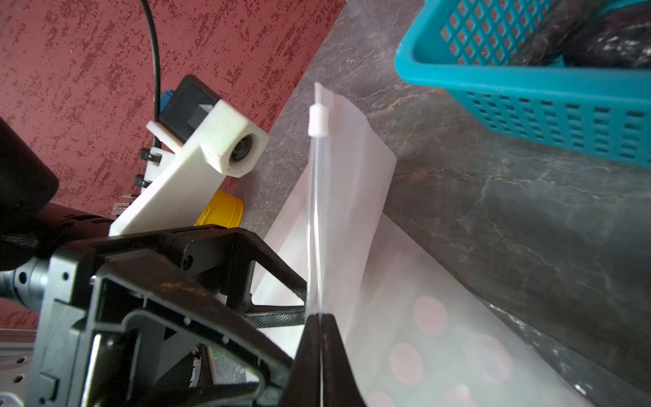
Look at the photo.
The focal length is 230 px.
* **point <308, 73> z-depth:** 51.6 cm
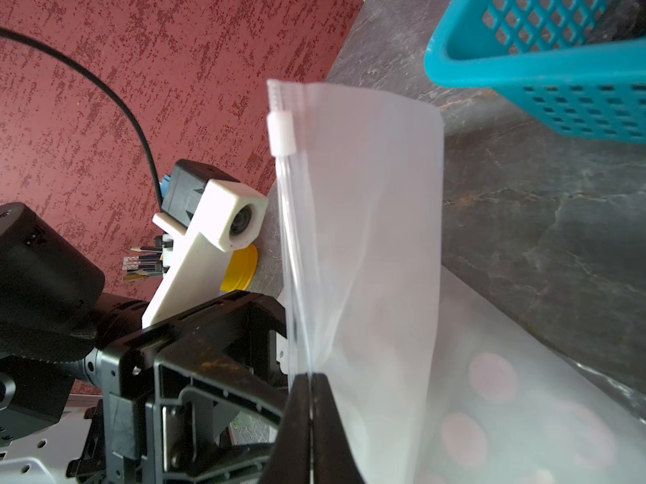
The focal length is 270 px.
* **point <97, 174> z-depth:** 45.5 cm
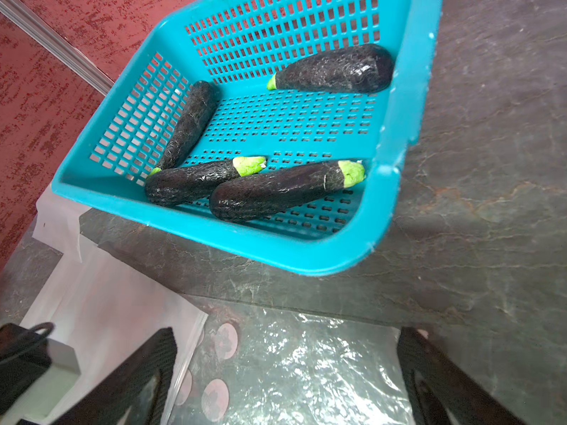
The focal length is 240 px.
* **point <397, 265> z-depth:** 17.9 cm
